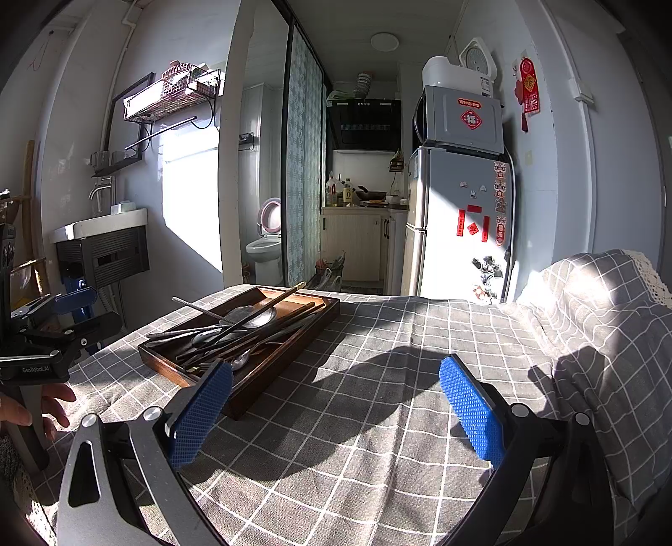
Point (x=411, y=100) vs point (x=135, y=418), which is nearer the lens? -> Point (x=135, y=418).
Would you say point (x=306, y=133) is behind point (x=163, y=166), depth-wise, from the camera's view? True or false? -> True.
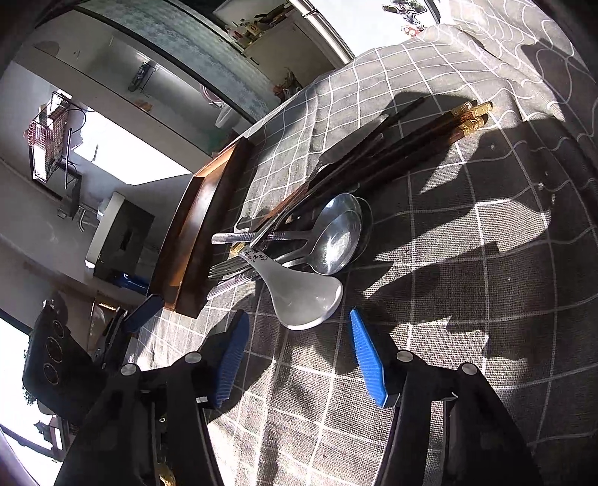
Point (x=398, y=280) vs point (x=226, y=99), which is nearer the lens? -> Point (x=398, y=280).
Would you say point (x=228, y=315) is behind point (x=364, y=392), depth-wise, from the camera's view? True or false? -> True.
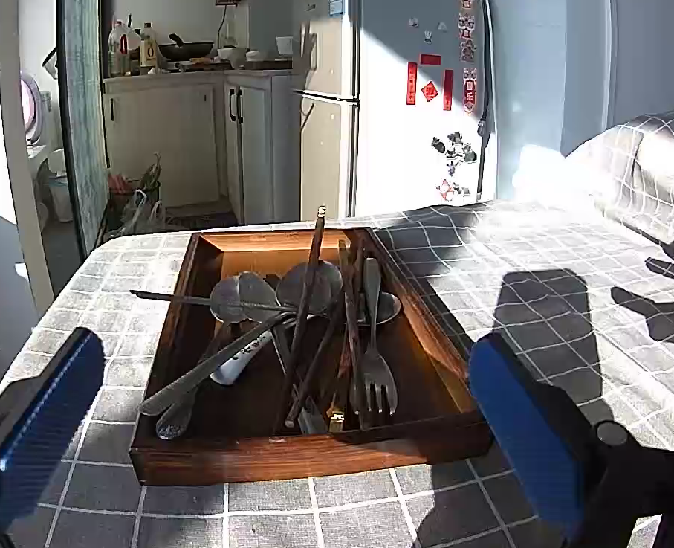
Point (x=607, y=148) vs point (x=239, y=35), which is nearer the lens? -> Point (x=607, y=148).
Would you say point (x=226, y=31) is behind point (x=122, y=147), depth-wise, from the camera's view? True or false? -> True.
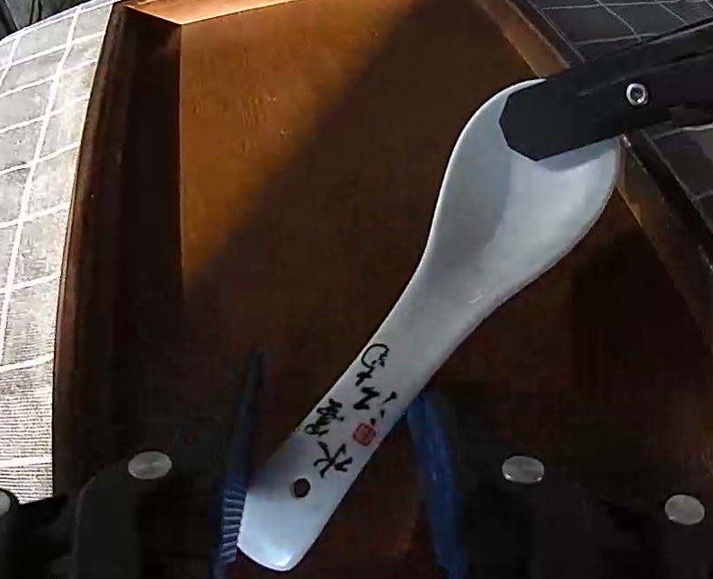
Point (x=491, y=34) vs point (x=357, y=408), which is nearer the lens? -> Point (x=357, y=408).
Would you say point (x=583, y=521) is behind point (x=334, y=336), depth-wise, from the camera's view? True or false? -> False.
